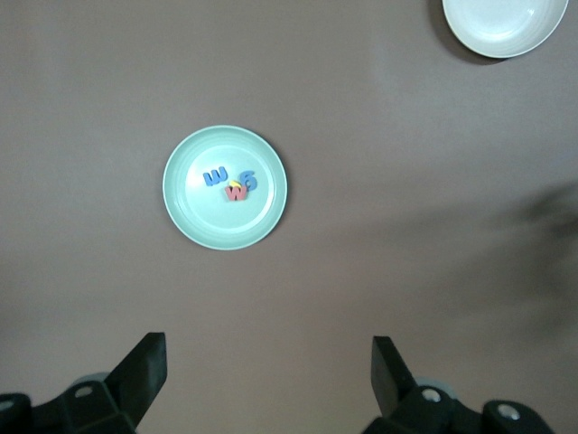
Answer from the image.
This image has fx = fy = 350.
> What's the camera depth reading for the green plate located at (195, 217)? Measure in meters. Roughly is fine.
0.58 m
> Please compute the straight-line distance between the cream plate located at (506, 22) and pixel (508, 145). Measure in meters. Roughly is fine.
0.19 m
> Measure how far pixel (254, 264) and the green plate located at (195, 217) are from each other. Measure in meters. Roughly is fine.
0.13 m
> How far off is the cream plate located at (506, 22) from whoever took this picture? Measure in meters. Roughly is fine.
0.56 m
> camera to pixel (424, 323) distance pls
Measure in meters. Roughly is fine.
0.63 m
